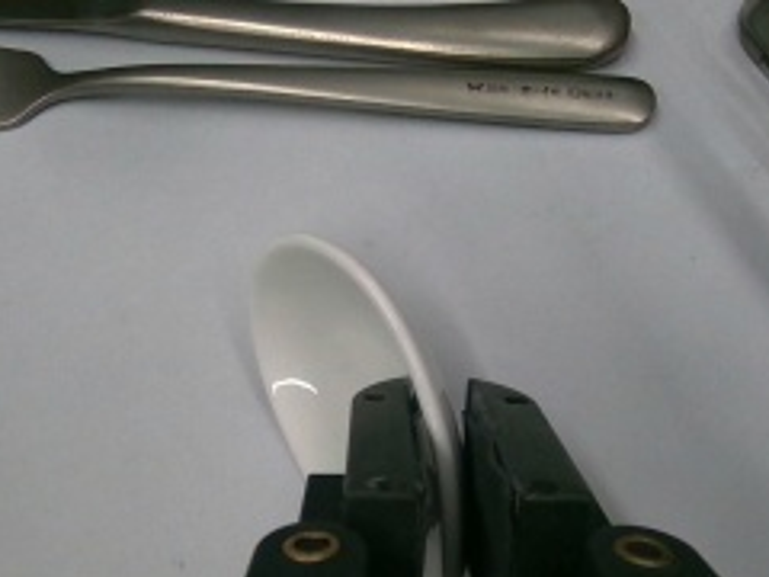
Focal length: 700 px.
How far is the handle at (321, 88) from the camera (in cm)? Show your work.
True size ≈ 12.4 cm
Edges: (73, 76), (652, 105)
Size in pixels = √((652 − 73)² + (105 − 76)²) = 580 px
Depth = focal length × true size / size in pixels = 700 × 12.4 / 580 = 15.0 cm
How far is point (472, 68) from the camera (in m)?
0.145
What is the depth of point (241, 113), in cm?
15.0
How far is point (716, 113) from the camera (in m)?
0.140
